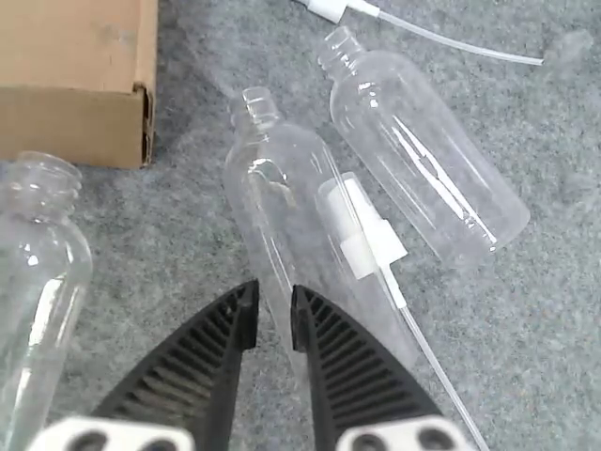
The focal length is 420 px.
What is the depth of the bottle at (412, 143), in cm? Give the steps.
Physical size ~ 13.1 cm
Opposite edges: (327, 36), (496, 249)
Apparent size = sqrt((496 - 327)**2 + (249 - 36)**2) = 272 px
Depth = focal length * physical size / apparent size = 420 * 13.1 / 272 = 20.2 cm
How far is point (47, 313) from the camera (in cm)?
13.9
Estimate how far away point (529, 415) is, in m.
0.185
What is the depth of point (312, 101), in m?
0.193
